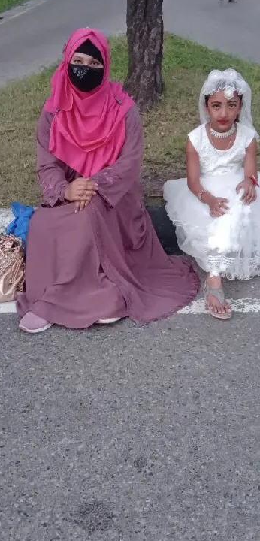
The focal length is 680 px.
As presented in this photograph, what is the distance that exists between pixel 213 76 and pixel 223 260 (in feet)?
3.20

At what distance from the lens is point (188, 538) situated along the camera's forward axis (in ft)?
6.83

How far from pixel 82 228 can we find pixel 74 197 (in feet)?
0.50

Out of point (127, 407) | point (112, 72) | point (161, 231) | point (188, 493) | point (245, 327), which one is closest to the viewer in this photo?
point (188, 493)

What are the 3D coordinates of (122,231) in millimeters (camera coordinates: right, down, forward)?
(-38, -211, 3654)

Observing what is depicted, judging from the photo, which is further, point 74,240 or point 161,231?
point 161,231

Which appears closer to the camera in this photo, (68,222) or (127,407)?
(127,407)

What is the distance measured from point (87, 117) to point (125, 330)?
1.14m

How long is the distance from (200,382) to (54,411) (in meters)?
0.62

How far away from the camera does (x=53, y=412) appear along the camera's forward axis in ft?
8.72

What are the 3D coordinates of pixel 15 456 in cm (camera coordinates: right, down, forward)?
(-41, 66, 243)

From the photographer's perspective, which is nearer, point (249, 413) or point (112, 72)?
point (249, 413)

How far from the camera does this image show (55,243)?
3.38 meters

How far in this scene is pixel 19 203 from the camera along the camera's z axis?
165 inches

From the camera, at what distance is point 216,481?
231cm

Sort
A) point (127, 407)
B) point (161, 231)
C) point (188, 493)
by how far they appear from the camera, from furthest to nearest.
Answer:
point (161, 231) → point (127, 407) → point (188, 493)

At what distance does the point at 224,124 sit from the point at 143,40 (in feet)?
9.34

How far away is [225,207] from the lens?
3.56m

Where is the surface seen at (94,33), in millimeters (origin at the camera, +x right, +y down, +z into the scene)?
(-179, -1186, 3416)

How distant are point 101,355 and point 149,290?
1.97 feet

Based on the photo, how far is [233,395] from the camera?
2.76m

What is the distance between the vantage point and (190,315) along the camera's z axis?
11.2 ft

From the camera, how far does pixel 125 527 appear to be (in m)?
2.12
